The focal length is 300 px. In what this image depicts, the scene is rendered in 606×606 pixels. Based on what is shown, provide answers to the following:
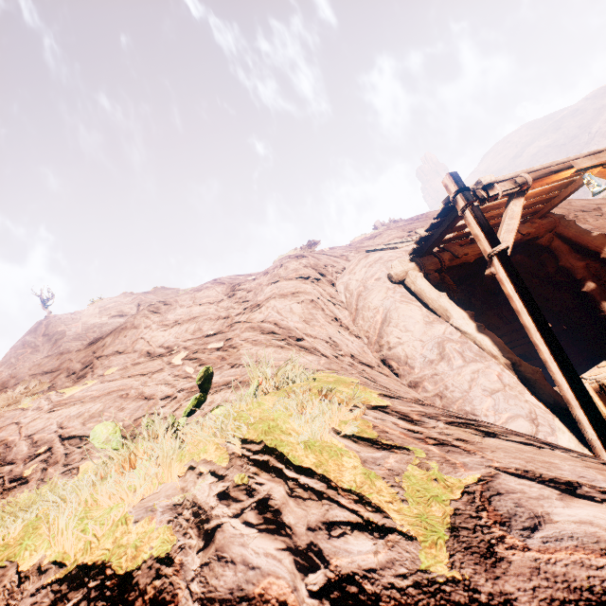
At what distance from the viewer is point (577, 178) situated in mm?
7023

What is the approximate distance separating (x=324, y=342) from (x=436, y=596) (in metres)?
5.55

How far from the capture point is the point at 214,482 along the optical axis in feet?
3.82

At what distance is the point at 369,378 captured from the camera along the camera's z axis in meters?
5.22

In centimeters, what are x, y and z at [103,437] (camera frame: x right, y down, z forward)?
(-125, 84, 189)

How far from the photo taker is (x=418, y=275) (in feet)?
22.2

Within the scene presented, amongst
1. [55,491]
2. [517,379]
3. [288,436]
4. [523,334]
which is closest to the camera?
[288,436]

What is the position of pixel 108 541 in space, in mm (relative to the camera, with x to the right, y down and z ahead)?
(-650, 796, 1013)

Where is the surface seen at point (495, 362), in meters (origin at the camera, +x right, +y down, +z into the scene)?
(3.25, 1.00, 5.11)

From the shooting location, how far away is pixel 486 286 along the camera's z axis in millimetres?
9734

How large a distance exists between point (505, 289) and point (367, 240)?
7451 millimetres

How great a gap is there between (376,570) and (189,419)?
347 centimetres

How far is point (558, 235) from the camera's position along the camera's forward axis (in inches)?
329

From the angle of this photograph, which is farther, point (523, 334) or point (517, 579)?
point (523, 334)

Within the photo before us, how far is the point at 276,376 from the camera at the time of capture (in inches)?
109

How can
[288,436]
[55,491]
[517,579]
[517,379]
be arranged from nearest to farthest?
[517,579], [288,436], [55,491], [517,379]

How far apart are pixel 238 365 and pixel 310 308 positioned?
2.63 metres

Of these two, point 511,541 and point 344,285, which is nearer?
point 511,541

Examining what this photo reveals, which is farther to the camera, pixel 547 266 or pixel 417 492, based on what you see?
pixel 547 266

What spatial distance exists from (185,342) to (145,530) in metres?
7.00

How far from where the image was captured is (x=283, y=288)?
8.09 metres

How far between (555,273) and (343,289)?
6.36 meters

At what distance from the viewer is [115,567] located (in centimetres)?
92
